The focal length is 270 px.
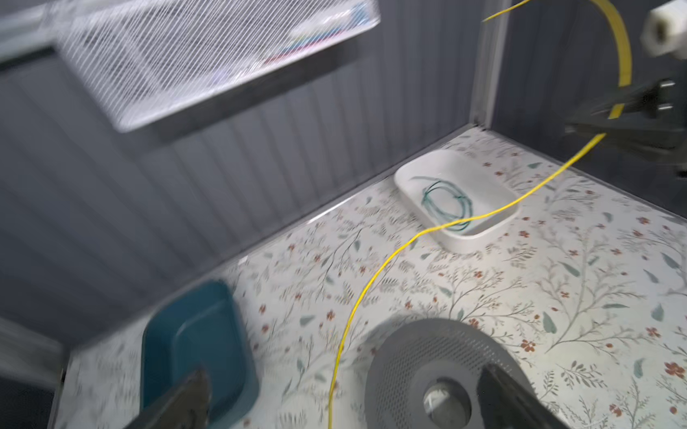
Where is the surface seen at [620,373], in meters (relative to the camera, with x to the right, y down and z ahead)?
(0.367, 0.198, 0.356)

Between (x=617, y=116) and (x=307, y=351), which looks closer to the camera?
(x=617, y=116)

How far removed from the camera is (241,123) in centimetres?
53.2

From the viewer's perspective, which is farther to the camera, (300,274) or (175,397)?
(300,274)

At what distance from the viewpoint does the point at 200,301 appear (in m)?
0.54

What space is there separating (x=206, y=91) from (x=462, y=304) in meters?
0.49

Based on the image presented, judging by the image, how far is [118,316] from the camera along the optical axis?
24.15 inches

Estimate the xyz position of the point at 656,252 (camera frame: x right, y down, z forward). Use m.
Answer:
(0.516, 0.059, 0.449)

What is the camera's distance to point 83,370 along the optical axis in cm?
53.4

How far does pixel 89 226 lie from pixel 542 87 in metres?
0.99

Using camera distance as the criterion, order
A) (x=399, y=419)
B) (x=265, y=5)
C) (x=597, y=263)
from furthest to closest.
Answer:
1. (x=597, y=263)
2. (x=265, y=5)
3. (x=399, y=419)

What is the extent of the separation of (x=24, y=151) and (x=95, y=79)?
0.22 m

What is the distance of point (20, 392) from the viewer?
0.50 m

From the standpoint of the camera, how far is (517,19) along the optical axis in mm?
641

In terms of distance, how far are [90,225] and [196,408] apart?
581mm

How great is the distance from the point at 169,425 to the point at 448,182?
662 millimetres

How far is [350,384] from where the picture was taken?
41.7 cm

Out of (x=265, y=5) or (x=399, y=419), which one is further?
(x=265, y=5)

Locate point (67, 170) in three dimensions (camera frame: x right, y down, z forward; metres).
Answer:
(-0.441, -0.064, 0.441)

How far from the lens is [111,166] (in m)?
0.47

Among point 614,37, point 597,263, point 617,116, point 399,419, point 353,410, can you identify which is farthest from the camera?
point 614,37

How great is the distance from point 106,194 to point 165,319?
0.770ft

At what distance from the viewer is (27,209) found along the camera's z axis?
0.44m
